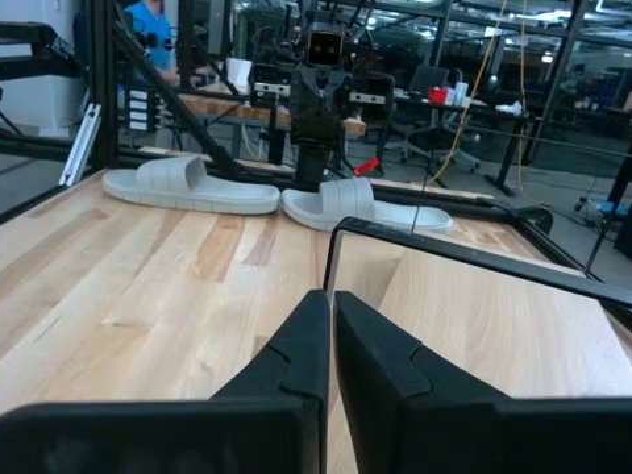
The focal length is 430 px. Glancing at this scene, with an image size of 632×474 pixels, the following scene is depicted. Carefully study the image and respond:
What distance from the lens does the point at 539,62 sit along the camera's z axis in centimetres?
432.3

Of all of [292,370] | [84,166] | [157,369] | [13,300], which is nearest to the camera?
[292,370]

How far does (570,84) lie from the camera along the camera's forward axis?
4.361 m

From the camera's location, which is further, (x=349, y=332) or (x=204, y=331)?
(x=204, y=331)

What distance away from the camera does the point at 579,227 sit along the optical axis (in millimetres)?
3730

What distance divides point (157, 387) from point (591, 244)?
12.397 feet

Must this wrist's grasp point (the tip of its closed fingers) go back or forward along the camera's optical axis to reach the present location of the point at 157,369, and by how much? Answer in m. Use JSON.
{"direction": "forward", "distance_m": 0.211}

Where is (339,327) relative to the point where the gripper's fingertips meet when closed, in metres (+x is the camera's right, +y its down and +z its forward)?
(-0.002, 0.001, -0.020)

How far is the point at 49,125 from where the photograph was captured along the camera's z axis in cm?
377.9

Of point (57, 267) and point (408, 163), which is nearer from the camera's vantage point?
point (57, 267)

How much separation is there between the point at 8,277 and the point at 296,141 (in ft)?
1.520

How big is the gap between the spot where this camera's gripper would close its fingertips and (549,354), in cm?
30.7

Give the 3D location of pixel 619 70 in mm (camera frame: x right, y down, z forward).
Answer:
(2980, -1638, 4285)

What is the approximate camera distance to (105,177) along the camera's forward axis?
2.114 ft

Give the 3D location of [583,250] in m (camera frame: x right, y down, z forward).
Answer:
(1.950, 0.100, 3.188)

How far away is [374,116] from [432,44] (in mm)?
4237

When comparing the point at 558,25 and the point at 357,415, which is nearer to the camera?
the point at 357,415

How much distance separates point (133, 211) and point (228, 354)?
1.062ft

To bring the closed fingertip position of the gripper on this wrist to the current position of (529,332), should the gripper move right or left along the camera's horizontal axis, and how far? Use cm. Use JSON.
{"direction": "right", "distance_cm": 17.6}

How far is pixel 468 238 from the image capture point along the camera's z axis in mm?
681

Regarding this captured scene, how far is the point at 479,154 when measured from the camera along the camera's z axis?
4.877m

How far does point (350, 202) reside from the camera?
0.613 m

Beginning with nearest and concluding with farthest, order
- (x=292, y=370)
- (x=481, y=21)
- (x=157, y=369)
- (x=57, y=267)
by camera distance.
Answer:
(x=292, y=370) → (x=157, y=369) → (x=57, y=267) → (x=481, y=21)

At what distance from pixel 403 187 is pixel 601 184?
4.609 meters

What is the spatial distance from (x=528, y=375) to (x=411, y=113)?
4676 mm

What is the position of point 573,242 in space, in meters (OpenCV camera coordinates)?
(1.941, 0.044, 3.302)

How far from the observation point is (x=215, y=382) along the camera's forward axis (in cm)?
31.9
